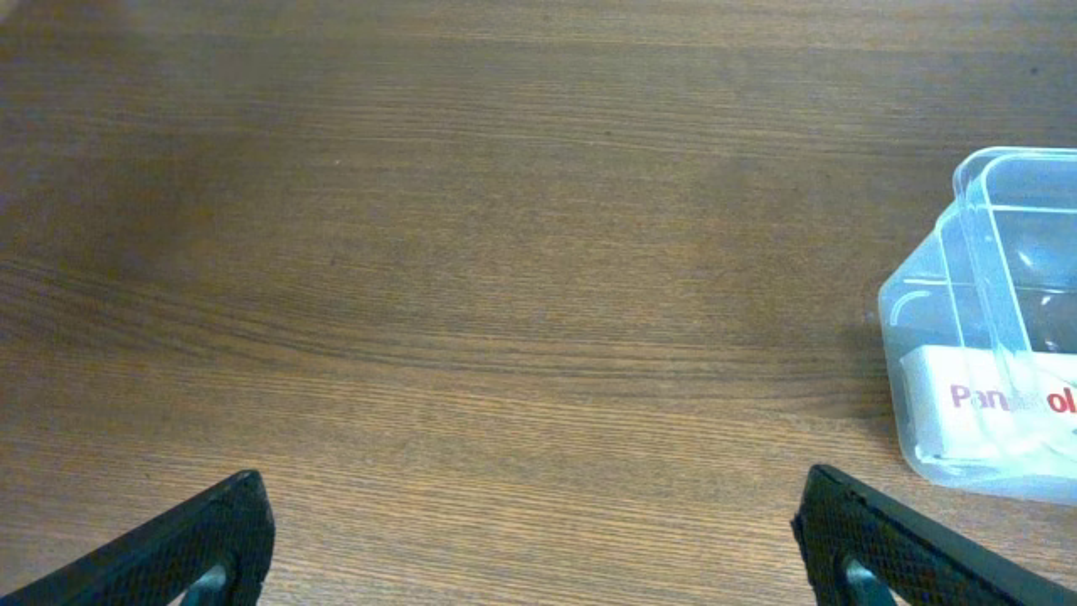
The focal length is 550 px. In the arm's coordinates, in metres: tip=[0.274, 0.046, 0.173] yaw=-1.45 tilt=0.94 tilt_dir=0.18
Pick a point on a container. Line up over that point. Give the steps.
Container: at (978, 297)
Spot straight below the gripper: (564, 555)
Gap right in the image ≈ 0.165 m
Gap up in the image ≈ 0.088 m
Image right, in the arm's axes = (cos(yaw), sin(yaw)) = (cos(-1.45), sin(-1.45)) = (0.121, -0.993)
Image up, in the arm's axes = (-sin(yaw), cos(yaw)) = (0.993, 0.121)
Move = gap right * image right + gap up * image up = 0.165 * (0.121, -0.993) + 0.088 * (0.993, 0.121) = (0.107, -0.153) m
New position = tip + move = (0.274, 0.046) + (0.107, -0.153) = (0.381, -0.107) m
Distance to move = sqrt(0.107^2 + (-0.153)^2) = 0.187 m
Lined up before the move (within 0.02 m)? 0.187 >= 0.02, so no
